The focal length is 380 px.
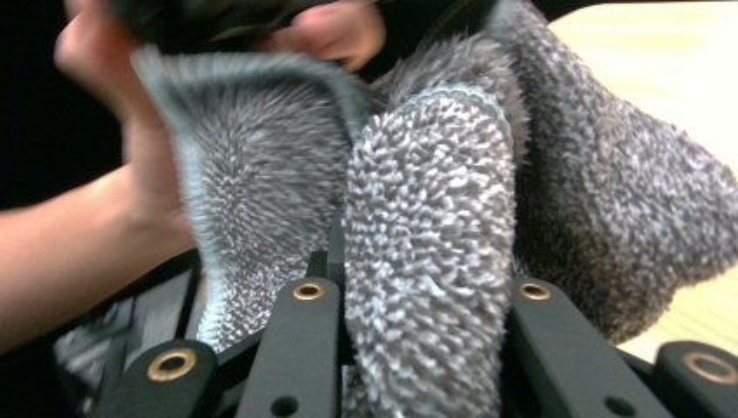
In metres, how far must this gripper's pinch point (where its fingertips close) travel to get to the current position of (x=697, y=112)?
0.294

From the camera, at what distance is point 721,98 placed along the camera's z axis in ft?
0.913

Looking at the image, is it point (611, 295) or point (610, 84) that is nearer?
point (611, 295)

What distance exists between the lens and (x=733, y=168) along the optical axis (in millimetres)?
223

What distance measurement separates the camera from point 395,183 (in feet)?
0.232

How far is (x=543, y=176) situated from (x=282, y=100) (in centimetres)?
7.4

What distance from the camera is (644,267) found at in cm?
9.2

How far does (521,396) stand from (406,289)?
0.026 m

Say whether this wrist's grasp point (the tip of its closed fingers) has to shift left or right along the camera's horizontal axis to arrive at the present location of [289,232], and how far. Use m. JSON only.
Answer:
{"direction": "left", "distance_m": 0.031}

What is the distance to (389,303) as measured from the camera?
6.4 cm

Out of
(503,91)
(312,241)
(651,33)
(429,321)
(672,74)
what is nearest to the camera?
(429,321)

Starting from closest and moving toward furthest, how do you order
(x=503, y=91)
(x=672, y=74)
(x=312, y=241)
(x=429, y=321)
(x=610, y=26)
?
1. (x=429, y=321)
2. (x=503, y=91)
3. (x=312, y=241)
4. (x=672, y=74)
5. (x=610, y=26)

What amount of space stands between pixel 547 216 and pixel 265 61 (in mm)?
91

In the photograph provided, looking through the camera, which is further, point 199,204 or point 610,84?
point 610,84

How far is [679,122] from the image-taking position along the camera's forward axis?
0.272 metres

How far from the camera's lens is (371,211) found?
0.238 ft

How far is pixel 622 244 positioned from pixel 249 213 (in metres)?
0.097

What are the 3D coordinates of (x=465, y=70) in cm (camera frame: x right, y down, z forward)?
(2.1, -3.0, 8.2)

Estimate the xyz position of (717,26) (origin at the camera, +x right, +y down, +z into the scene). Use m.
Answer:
(0.338, -0.176, 0.365)

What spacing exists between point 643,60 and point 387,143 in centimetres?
41.0

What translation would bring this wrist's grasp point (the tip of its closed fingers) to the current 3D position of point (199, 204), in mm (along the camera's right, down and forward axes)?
(-60, -8, 1)

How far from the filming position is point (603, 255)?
92mm

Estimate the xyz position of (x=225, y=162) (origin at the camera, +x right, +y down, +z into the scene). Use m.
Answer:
(-0.042, -0.014, 0.112)

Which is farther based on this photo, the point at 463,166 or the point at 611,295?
the point at 611,295

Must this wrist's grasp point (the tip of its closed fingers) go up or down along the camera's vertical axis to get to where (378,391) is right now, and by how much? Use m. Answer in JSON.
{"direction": "down", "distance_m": 0.023}

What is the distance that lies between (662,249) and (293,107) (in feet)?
0.336

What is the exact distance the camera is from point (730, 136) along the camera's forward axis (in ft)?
0.804
